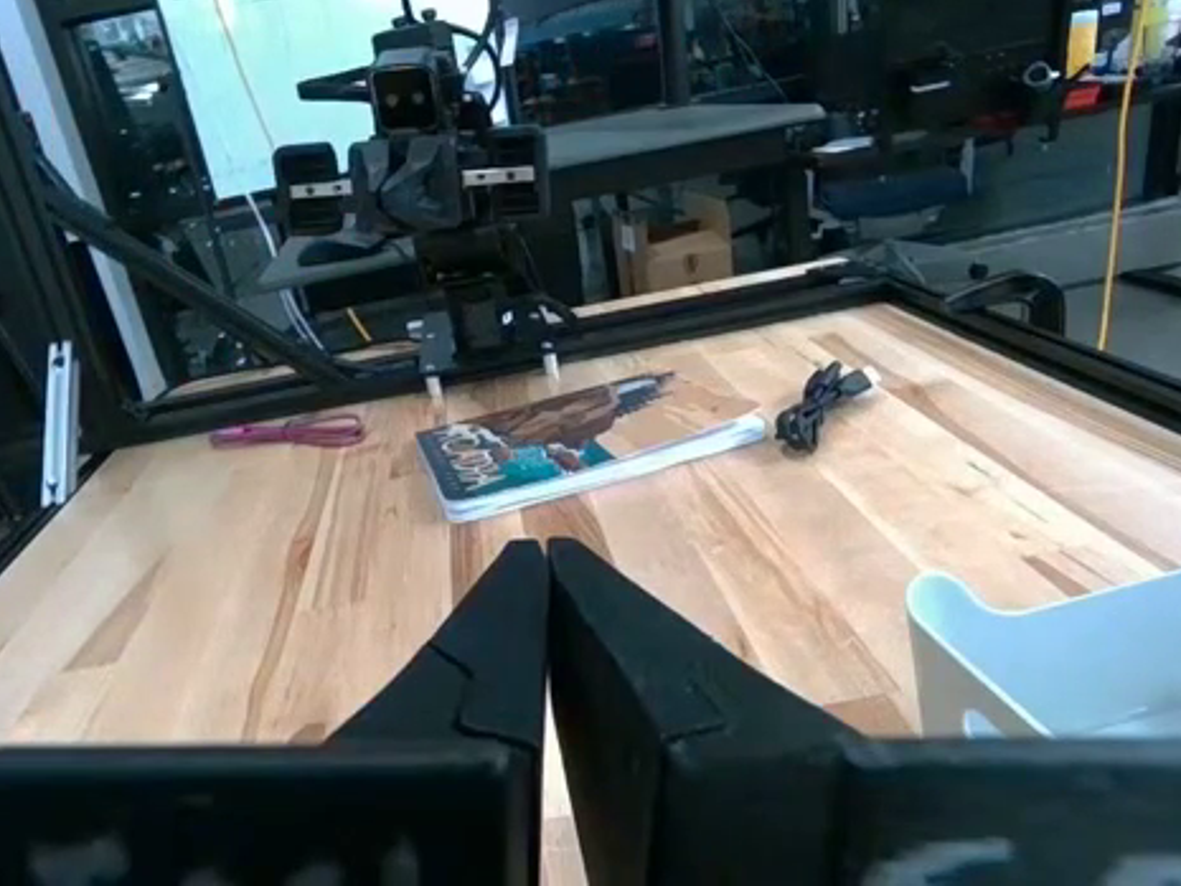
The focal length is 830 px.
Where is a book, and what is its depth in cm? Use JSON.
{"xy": [511, 458], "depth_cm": 55.4}
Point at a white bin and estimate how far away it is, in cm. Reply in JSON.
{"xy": [1136, 661], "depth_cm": 27.1}
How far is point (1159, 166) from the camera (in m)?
3.493
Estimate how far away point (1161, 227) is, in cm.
333.0
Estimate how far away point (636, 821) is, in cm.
6.6
